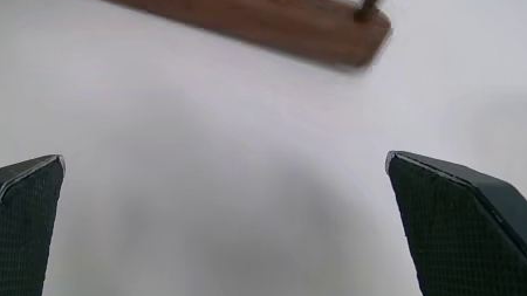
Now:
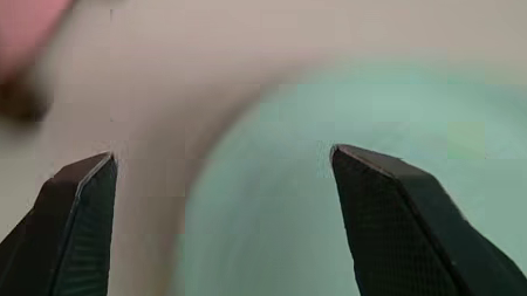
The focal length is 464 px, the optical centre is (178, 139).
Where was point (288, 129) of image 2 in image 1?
out of view
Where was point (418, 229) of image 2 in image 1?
on the gripper
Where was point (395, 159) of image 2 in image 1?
on the gripper
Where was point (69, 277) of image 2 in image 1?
on the gripper
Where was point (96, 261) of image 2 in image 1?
on the gripper
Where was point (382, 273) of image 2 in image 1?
on the gripper
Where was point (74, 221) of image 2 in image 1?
on the gripper
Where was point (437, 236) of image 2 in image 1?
on the gripper
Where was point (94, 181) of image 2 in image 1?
on the gripper
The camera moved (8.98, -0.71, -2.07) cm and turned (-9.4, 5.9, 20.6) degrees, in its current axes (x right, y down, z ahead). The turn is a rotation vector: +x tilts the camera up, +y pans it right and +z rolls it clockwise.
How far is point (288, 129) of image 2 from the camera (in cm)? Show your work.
In image 1: out of view, so can't triangulate
Estimated depth: about 17.8 cm
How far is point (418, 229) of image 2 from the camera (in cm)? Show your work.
In image 1: it moves with the camera, so can't triangulate
Estimated depth: about 6.7 cm
